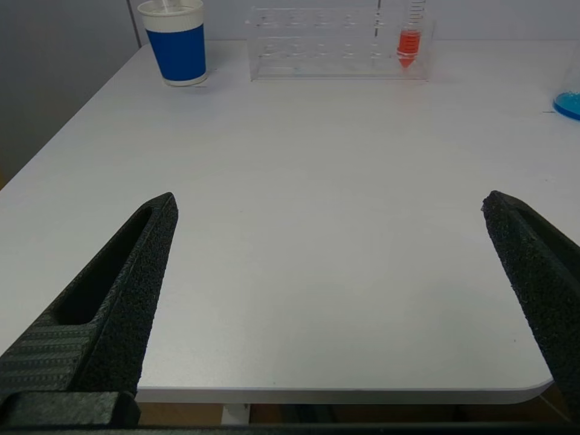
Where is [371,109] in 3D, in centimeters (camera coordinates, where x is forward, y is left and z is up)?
(45.7, -9.7, 12.8)

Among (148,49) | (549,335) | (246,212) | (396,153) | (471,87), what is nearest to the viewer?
(549,335)

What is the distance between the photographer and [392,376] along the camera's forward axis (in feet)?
0.695

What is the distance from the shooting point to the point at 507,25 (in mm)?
631

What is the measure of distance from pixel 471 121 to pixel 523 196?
5.42 inches

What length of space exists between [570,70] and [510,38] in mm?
271

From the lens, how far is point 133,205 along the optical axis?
1.081 ft

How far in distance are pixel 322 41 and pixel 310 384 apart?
437 millimetres

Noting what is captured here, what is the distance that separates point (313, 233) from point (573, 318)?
0.735ft

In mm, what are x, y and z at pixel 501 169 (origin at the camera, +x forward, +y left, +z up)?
(355, -198, 45)

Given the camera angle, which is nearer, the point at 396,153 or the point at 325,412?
the point at 325,412

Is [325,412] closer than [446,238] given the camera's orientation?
Yes

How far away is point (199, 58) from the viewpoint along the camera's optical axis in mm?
511

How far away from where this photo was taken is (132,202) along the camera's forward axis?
33.2 centimetres

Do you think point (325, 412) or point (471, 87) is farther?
point (471, 87)

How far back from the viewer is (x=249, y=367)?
0.718 feet

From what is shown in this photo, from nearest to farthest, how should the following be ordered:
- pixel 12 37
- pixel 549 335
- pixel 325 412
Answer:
pixel 549 335, pixel 325 412, pixel 12 37

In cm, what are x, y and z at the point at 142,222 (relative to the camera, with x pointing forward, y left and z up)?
(10.6, 3.9, -0.1)

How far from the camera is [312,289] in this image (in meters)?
0.259

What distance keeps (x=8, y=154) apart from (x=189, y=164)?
79.4 cm

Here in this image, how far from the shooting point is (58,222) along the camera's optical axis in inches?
12.46

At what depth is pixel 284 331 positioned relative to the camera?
0.771 ft

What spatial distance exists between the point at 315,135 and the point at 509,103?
24.9cm
